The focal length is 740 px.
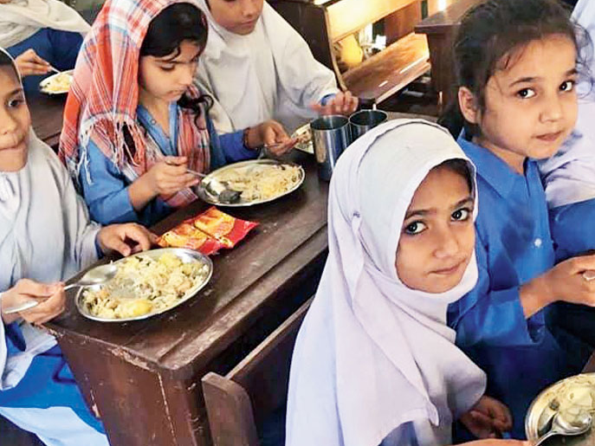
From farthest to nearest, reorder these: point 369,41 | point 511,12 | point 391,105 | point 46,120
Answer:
1. point 369,41
2. point 391,105
3. point 46,120
4. point 511,12

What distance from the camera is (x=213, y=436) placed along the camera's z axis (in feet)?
4.00

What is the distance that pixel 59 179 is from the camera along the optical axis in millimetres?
2065

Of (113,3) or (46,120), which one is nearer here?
(113,3)

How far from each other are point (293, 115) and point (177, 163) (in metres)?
0.91

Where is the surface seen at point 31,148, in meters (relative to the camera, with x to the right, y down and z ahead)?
(-0.71, -0.20, 2.03)

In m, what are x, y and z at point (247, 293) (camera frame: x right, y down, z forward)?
(-0.10, 0.15, 1.53)

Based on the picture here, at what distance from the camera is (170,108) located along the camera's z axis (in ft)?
7.17

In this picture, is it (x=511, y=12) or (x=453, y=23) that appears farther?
(x=453, y=23)

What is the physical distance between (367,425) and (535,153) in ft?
2.26

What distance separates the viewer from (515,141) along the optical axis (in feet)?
4.88

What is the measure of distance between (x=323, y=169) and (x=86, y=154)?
0.66 meters

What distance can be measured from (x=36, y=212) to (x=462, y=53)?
1161 mm

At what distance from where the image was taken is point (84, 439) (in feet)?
6.32

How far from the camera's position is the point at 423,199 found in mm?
1194

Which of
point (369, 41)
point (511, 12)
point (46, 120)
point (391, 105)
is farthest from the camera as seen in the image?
point (369, 41)

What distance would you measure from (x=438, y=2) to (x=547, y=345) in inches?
150

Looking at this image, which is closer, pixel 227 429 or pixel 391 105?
pixel 227 429

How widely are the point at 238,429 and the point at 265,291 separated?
0.42 meters

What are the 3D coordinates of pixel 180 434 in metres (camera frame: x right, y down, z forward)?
(-0.23, 0.42, 1.48)

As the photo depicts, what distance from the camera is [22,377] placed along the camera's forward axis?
1.85 meters

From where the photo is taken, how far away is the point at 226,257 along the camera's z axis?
5.50 feet

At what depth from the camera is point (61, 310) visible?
1564 mm
